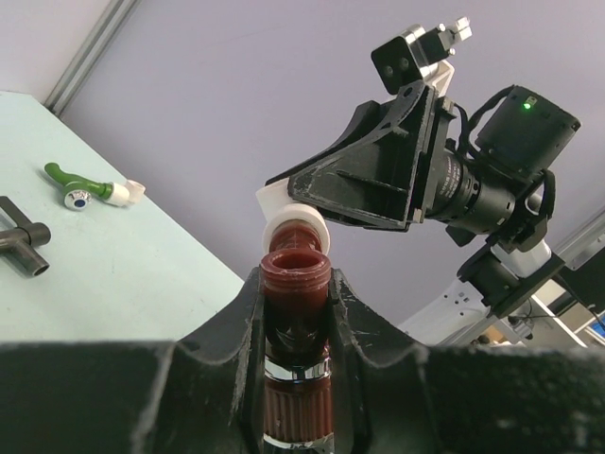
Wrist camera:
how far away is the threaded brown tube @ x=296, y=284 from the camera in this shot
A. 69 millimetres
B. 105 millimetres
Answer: B.
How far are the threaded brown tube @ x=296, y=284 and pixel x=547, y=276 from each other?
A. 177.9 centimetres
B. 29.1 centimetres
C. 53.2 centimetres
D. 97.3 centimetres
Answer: C.
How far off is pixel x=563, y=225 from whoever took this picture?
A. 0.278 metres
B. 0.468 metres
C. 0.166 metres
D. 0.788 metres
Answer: D.
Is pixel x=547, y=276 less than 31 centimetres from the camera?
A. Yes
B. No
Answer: B.
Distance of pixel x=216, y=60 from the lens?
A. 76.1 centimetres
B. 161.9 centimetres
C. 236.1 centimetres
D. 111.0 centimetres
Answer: A.
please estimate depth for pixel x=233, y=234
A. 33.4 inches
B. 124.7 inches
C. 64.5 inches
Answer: A.
